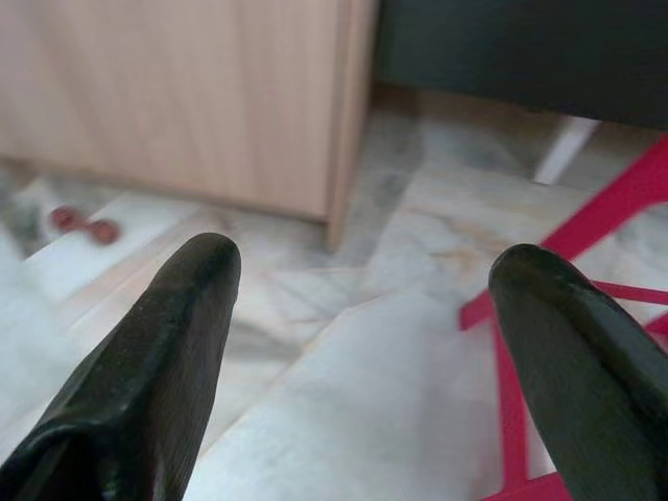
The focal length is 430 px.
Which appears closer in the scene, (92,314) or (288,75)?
(288,75)

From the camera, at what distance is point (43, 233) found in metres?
0.701

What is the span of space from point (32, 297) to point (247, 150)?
40.7cm

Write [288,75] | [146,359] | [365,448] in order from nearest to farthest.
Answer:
[146,359], [288,75], [365,448]

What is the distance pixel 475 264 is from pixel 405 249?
4.88 inches

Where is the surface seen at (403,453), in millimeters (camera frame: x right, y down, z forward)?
(87, 267, 547)

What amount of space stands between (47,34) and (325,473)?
0.603 metres

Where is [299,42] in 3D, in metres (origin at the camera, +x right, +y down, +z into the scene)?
(-0.037, -0.203, 0.415)

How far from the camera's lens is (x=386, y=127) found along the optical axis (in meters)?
0.905

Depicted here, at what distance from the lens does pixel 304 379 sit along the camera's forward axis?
1.949 feet

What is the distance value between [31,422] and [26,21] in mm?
480

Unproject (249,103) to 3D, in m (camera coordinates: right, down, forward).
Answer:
(-0.100, -0.167, 0.488)

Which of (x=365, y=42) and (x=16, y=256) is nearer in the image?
(x=365, y=42)

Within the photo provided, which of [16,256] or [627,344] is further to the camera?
[16,256]

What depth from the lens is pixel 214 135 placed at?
1.771 feet

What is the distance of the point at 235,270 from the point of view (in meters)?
0.103

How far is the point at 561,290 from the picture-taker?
7.7 cm

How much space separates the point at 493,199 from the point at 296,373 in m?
0.501

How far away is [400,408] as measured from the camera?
58.0 centimetres

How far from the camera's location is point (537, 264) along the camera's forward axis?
0.285 ft

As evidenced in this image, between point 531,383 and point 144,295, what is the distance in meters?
0.076

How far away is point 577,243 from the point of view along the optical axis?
428mm

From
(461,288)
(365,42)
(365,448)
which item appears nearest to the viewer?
(365,42)
